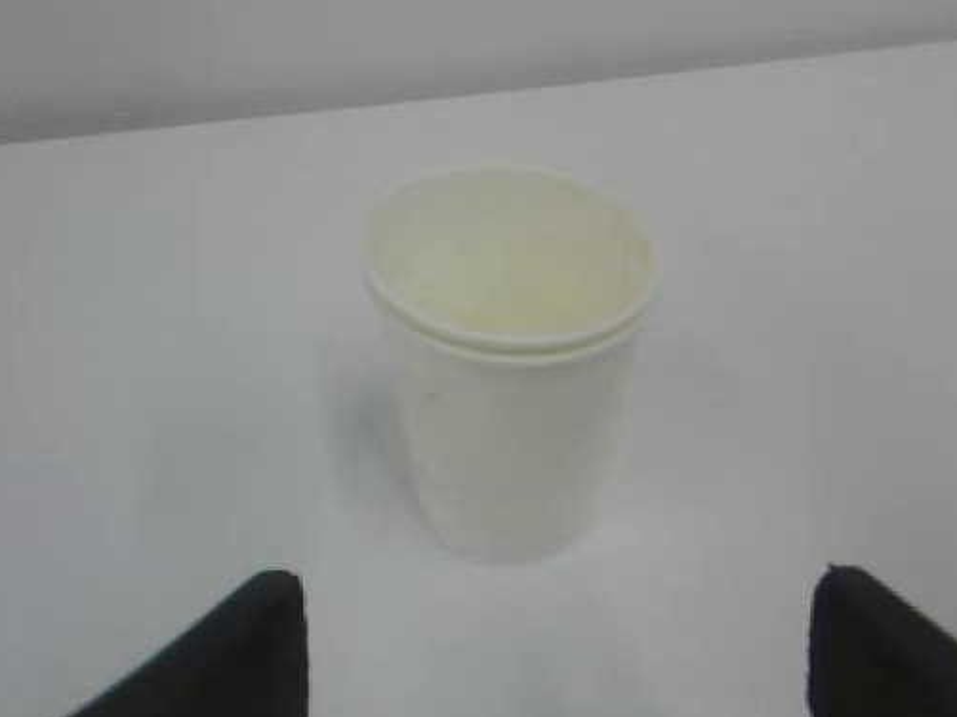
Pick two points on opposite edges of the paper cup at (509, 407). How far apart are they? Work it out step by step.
Physical size ≈ 10.1 cm
Edge pixels: (509, 168), (509, 561)
Size in pixels = 561 − 168 = 393 px
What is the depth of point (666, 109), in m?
0.454
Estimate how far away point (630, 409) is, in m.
0.297
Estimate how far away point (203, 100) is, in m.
0.437
